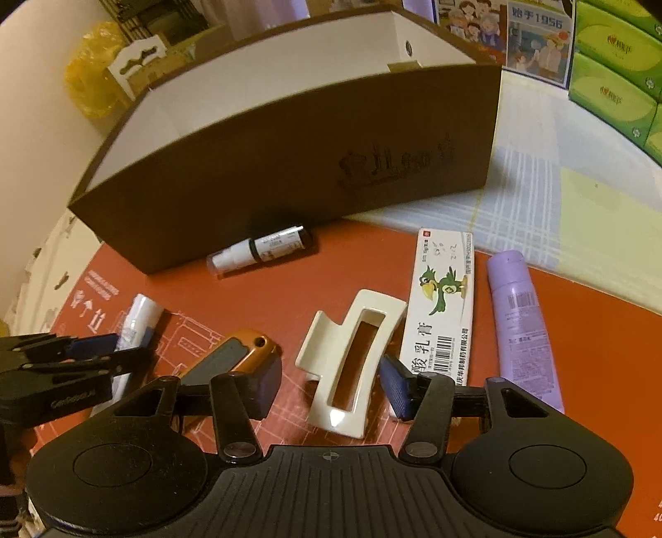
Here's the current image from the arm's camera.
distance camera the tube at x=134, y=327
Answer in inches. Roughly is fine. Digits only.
9
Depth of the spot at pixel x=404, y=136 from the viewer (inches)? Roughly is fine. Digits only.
7
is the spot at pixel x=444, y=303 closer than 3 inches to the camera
no
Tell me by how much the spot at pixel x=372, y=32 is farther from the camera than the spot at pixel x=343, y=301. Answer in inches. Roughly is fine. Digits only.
3
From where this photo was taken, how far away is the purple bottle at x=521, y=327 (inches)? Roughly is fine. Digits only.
6
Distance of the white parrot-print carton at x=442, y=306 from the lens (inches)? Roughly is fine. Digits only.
7
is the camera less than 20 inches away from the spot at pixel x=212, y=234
yes
